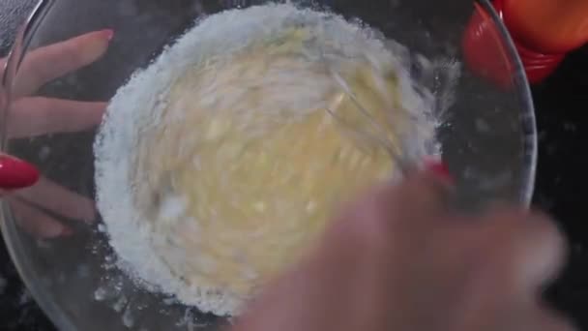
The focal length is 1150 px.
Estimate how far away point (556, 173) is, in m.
0.589
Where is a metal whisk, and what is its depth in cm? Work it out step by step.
Pixel: (373, 123)
Edges: (321, 54), (408, 171)
Apparent size = √((408 − 321)² + (171 − 54)²) = 146 px
Actual size ≈ 7.0 cm
Depth = focal length × actual size / apparent size = 1150 × 7.0 / 146 = 55.1 cm
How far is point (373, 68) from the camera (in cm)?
56.6
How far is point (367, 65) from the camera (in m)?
0.568
